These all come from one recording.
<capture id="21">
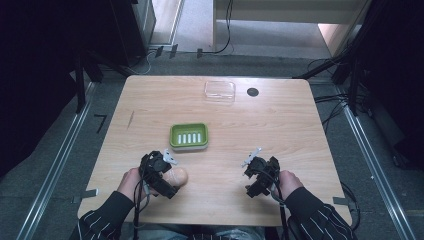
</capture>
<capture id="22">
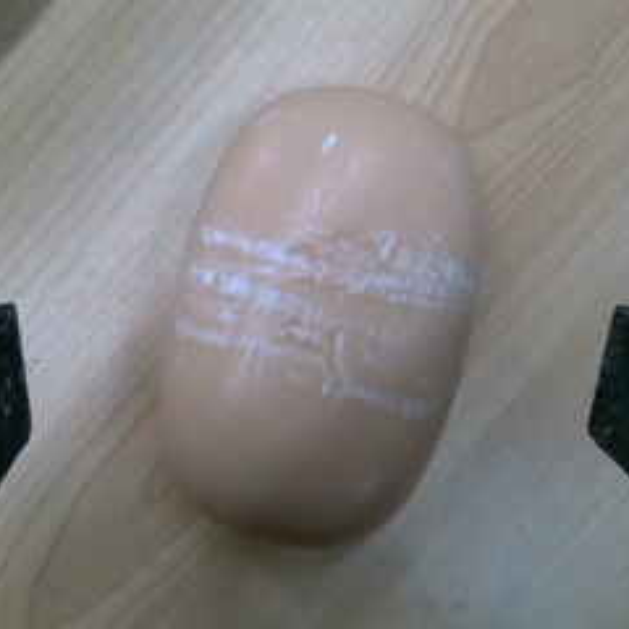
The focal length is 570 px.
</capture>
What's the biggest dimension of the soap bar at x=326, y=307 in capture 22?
Roughly 9.0 centimeters.
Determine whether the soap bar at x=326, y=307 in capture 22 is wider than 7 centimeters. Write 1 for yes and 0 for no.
0
